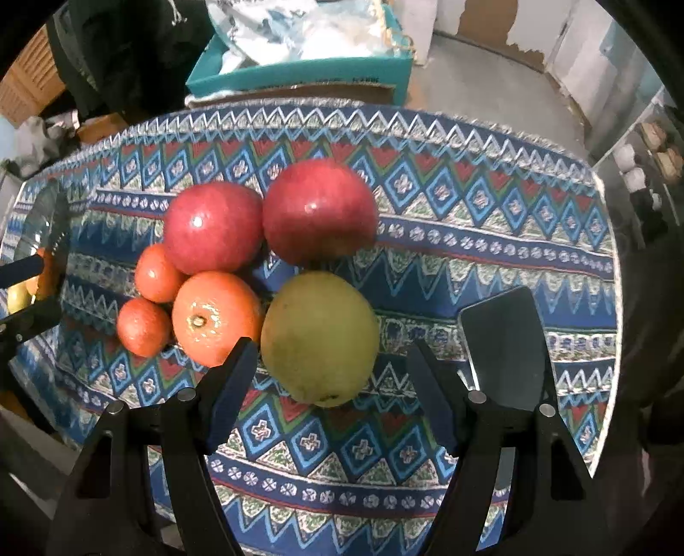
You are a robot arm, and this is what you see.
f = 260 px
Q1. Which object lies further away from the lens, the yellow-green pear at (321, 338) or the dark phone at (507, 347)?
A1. The dark phone.

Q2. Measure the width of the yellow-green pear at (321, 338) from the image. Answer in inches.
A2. 2.8 inches.

